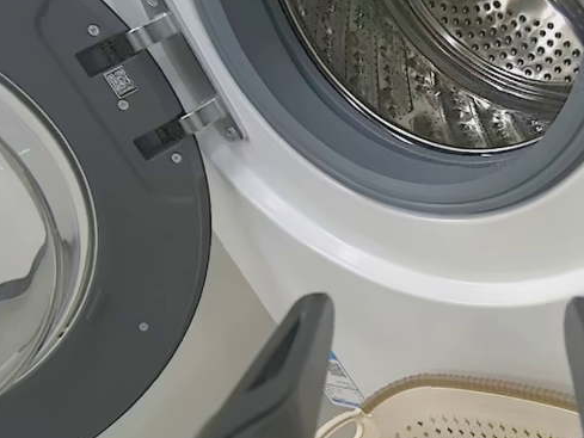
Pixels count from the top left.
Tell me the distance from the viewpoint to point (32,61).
44.9 centimetres
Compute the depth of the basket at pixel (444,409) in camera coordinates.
53.0 centimetres
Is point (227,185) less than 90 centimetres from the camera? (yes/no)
yes
